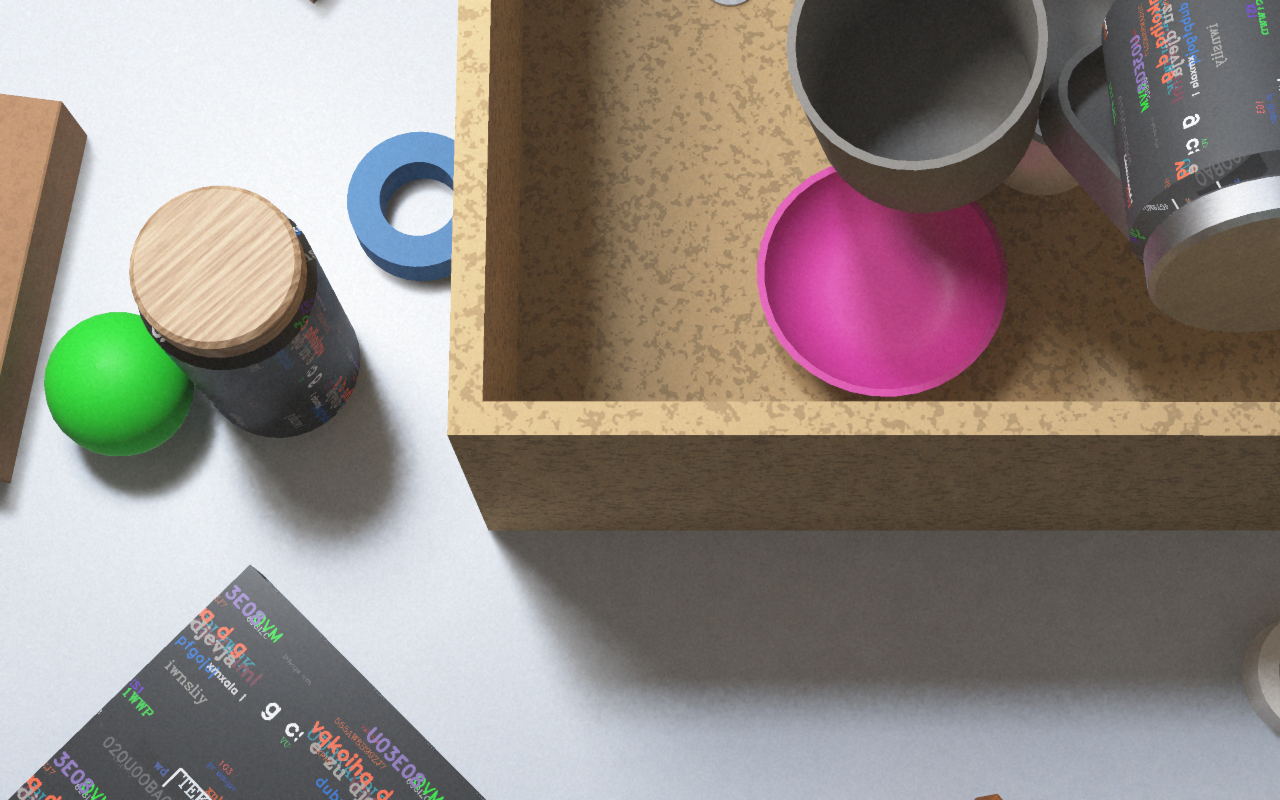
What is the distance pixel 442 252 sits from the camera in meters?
0.743

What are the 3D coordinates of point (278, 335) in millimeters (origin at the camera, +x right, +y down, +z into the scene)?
(-125, -22, 635)

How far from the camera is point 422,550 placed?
2.404 feet

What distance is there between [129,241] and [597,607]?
24.8cm

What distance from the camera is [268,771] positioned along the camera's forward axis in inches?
27.00

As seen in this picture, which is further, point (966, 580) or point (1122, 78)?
point (966, 580)

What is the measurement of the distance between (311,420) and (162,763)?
142 mm

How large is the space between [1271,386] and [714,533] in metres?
0.236

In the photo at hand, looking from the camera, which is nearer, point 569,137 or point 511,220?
point 511,220

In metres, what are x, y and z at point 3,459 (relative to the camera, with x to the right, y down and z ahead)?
(-0.252, 0.024, 0.726)

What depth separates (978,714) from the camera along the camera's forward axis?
718 millimetres

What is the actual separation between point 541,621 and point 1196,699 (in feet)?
0.850

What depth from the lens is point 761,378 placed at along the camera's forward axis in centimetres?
74.8

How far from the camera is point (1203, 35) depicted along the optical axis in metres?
0.574

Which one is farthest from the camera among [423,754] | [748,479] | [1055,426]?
[423,754]

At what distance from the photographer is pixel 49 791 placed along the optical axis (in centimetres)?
68.4

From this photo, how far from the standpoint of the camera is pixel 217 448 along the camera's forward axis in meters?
0.742
